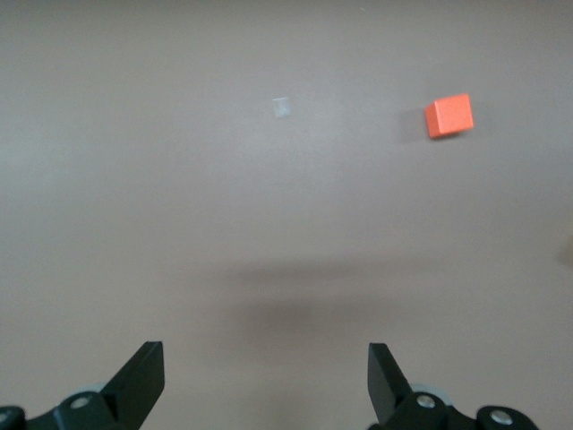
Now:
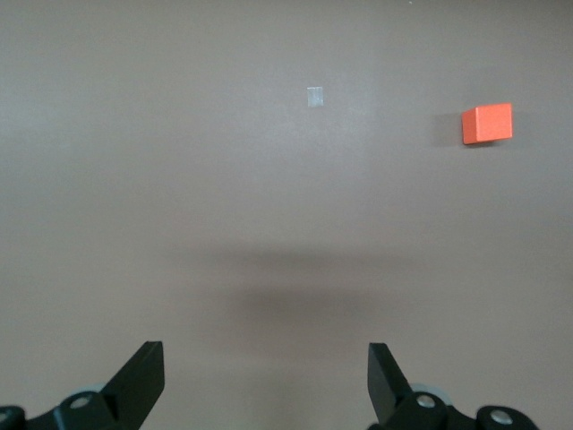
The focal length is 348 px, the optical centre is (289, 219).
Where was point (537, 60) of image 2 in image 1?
[489, 51]
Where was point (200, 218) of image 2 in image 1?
[182, 235]
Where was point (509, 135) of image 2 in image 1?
[471, 125]
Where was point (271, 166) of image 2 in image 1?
[246, 177]
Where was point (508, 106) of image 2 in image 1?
[466, 97]
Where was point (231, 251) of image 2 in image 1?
[216, 264]
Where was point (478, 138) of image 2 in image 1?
[441, 131]
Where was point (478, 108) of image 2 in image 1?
[437, 102]
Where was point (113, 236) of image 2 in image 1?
[100, 261]
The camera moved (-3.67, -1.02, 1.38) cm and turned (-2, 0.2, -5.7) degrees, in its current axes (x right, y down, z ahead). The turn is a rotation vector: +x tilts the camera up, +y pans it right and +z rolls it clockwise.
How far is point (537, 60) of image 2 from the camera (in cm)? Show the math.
In image 1: (489, 51)
Lens distortion: small
With the camera's turn undone = (489, 51) rotated by (2, -0.2, 5.7) degrees = (507, 57)
Disparity in x = 507 - 537 = -30 px
Pixels from centre = 507 - 289 = 218 px
Depth = (focal length * move right - pixels from centre * move ahead) / disparity = (348 * (-3.67) - 218 * 1.38) / (-30) = (-1277.16 - 300.84) / (-30) = -1578 / (-30) = 52.6 cm
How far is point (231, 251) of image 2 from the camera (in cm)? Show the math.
In image 1: (216, 264)
Lens distortion: small
With the camera's turn undone = (216, 264) rotated by (2, -0.2, 5.7) degrees = (211, 244)
Disparity in x = 211 - 231 = -20 px
Pixels from centre = 211 - 289 = -78 px
Depth = (focal length * move right - pixels from centre * move ahead) / disparity = (348 * (-3.67) - (-78) * 1.38) / (-20) = (-1277.16 - (-107.64)) / (-20) = -1169.52 / (-20) = 58.5 cm
